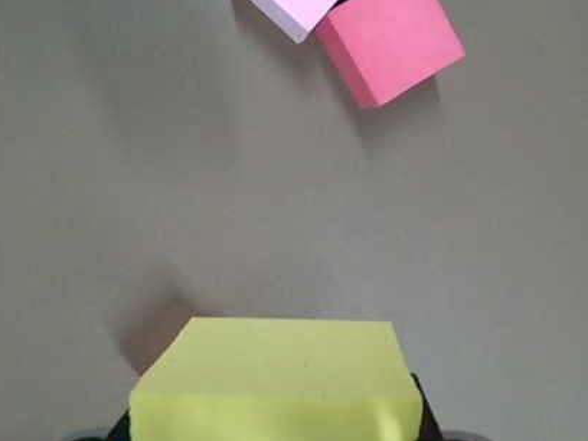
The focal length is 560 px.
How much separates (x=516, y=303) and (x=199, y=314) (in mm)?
233

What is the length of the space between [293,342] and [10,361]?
1.040 feet

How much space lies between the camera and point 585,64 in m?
0.380

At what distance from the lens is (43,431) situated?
0.403 meters

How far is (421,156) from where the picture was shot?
38.4 cm

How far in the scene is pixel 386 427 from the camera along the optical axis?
11.4 cm

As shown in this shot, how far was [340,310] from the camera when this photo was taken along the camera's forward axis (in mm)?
401

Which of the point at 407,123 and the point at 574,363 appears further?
the point at 574,363

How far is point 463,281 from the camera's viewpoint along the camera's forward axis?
0.404 meters

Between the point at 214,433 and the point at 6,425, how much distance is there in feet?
1.166

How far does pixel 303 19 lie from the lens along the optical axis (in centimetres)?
30.2

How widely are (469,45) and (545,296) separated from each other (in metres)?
0.193

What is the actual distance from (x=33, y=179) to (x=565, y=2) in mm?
376

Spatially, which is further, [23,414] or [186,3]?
[23,414]

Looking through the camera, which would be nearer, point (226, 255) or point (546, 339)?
point (226, 255)

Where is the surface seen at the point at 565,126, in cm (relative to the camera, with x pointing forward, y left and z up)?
(38.7, -19.4, 6.7)

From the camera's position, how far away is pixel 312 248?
0.391 metres

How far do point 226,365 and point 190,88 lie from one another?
0.877 ft

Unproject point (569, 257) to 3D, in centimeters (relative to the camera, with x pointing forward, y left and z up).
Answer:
(40.6, -20.6, -2.8)

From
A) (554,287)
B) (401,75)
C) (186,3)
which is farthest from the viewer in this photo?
(554,287)

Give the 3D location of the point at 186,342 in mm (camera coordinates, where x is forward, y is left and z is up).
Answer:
(148, 28, -32)

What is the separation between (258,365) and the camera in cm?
13.1

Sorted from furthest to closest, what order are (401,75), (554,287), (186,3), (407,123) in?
(554,287), (407,123), (186,3), (401,75)
